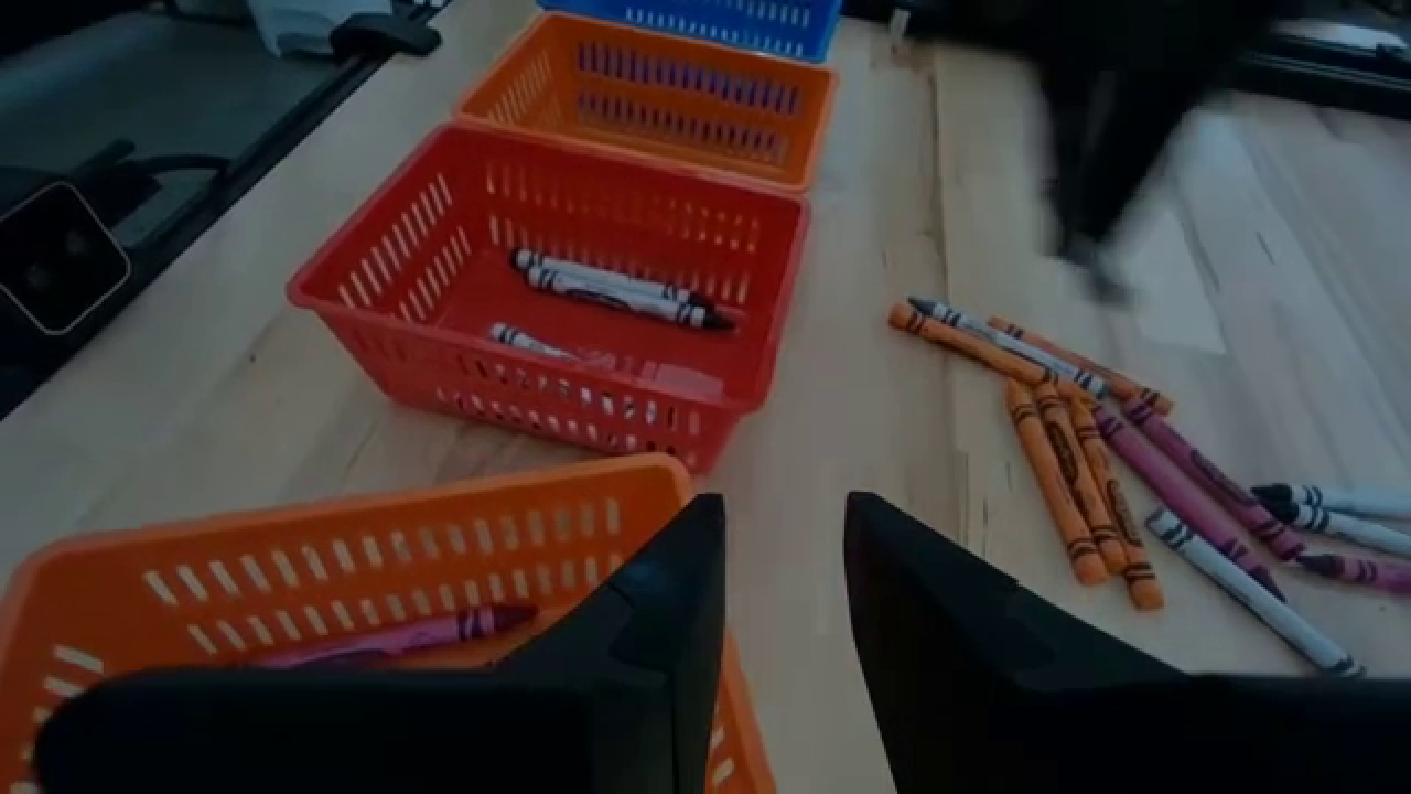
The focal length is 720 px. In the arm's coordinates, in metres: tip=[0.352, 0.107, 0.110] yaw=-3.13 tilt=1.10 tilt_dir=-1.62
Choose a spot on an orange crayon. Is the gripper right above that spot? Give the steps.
Orange crayon: at (1085, 559)
Spot straight below the gripper: (699, 758)
Gap right in the picture ≈ 0.133 m
Gap up in the picture ≈ 0.065 m
Picture right, in the arm's axes = (cos(yaw), sin(yaw)) = (cos(-3.13), sin(-3.13)) = (-1.000, -0.012)
Picture up, in the arm's axes = (-sin(yaw), cos(yaw)) = (0.012, -1.000)
Move = gap right × picture right + gap up × picture up = 0.133 × (-1.000, -0.012) + 0.065 × (0.012, -1.000) = (-0.132, -0.067) m
Goal = tip + move = (0.352, 0.107) + (-0.132, -0.067) = (0.220, 0.040) m
Length of the move = √((-0.132)² + (-0.067)²) = 0.148 m
Lined up (within 0.02 m)? 0.148 ≥ 0.02, so no
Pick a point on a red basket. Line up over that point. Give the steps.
Red basket: at (408, 283)
Spot straight below the gripper: (699, 758)
Gap right in the picture ≈ -0.116 m
Gap up in the picture ≈ 0.156 m
Picture right, in the arm's axes = (cos(yaw), sin(yaw)) = (cos(-3.13), sin(-3.13)) = (-1.000, -0.012)
Picture up, in the arm's axes = (-sin(yaw), cos(yaw)) = (0.012, -1.000)
Move = gap right × picture right + gap up × picture up = -0.116 × (-1.000, -0.012) + 0.156 × (0.012, -1.000) = (0.118, -0.155) m
Goal = tip + move = (0.352, 0.107) + (0.118, -0.155) = (0.470, -0.048) m
Length of the move = √(0.118² + (-0.155)²) = 0.195 m
Lined up already (within 0.02 m)? 0.195 ≥ 0.02, so no
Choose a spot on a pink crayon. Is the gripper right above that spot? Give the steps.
Pink crayon: at (1202, 519)
Spot straight below the gripper: (699, 758)
Gap right in the picture ≈ 0.186 m
Gap up in the picture ≈ 0.086 m
Picture right, in the arm's axes = (cos(yaw), sin(yaw)) = (cos(-3.13), sin(-3.13)) = (-1.000, -0.012)
Picture up, in the arm's axes = (-sin(yaw), cos(yaw)) = (0.012, -1.000)
Move = gap right × picture right + gap up × picture up = 0.186 × (-1.000, -0.012) + 0.086 × (0.012, -1.000) = (-0.185, -0.088) m
Goal = tip + move = (0.352, 0.107) + (-0.185, -0.088) = (0.167, 0.019) m
Length of the move = √((-0.185)² + (-0.088)²) = 0.205 m
Lined up (within 0.02 m)? 0.205 ≥ 0.02, so no
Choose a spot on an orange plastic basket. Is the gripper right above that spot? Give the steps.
Orange plastic basket: at (212, 592)
Spot straight below the gripper: (699, 758)
Gap right in the picture ≈ -0.127 m
Gap up in the picture ≈ 0.024 m
Picture right, in the arm's axes = (cos(yaw), sin(yaw)) = (cos(-3.13), sin(-3.13)) = (-1.000, -0.012)
Picture up, in the arm's axes = (-sin(yaw), cos(yaw)) = (0.012, -1.000)
Move = gap right × picture right + gap up × picture up = -0.127 × (-1.000, -0.012) + 0.024 × (0.012, -1.000) = (0.127, -0.022) m
Goal = tip + move = (0.352, 0.107) + (0.127, -0.022) = (0.479, 0.085) m
Length of the move = √(0.127² + (-0.022)²) = 0.129 m
Lined up (within 0.02 m)? 0.129 ≥ 0.02, so no
